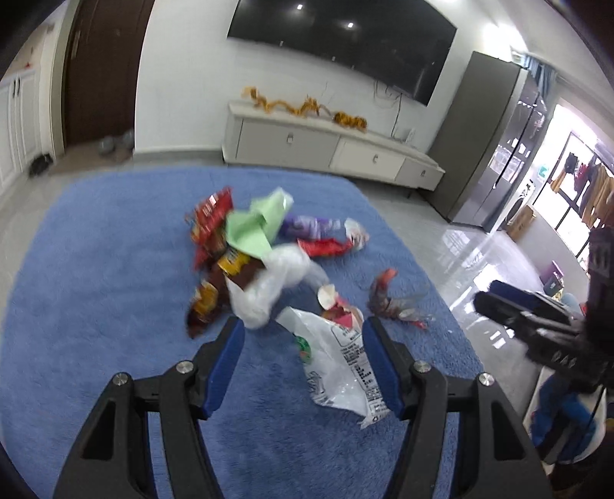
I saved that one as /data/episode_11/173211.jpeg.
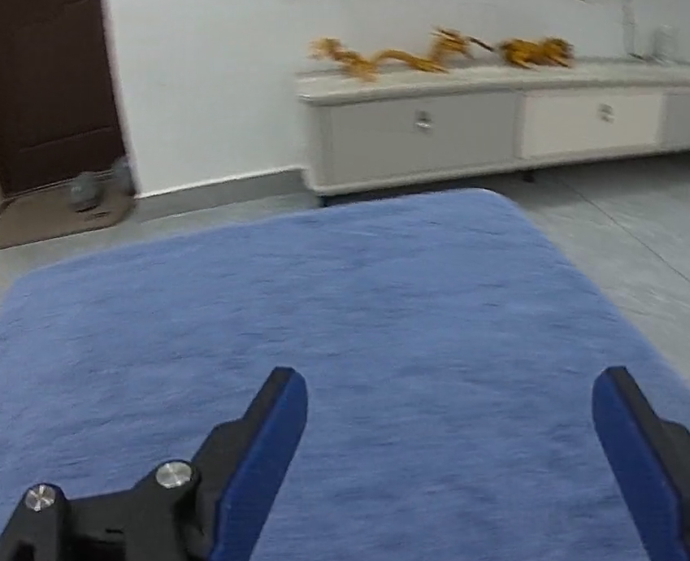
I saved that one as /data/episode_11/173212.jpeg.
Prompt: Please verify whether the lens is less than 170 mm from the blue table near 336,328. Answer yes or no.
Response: no

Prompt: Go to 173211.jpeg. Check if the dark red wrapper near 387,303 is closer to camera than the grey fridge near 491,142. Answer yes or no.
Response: yes

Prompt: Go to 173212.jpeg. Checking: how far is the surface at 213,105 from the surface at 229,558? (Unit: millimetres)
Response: About 1572 mm.

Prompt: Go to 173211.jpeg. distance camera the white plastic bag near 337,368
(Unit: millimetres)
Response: It's roughly 156 mm from the lens.

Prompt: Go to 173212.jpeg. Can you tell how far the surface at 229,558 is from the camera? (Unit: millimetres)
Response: Around 72 mm.

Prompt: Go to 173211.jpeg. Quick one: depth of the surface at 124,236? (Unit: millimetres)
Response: The surface at 124,236 sits about 219 mm away.

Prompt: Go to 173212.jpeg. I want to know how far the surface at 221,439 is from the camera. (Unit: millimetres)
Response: It's about 91 mm away.

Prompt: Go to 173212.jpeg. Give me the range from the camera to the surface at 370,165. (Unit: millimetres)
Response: Depth: 1368 mm.

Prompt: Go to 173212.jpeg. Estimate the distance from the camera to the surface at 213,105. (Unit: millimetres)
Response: Around 1474 mm.

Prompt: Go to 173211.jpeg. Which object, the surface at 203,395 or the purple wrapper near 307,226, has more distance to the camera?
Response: The purple wrapper near 307,226 is the more distant one.

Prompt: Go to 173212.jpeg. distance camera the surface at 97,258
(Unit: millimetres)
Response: About 507 mm from the camera.

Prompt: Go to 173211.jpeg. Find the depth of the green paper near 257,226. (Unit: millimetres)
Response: Close to 215 mm.

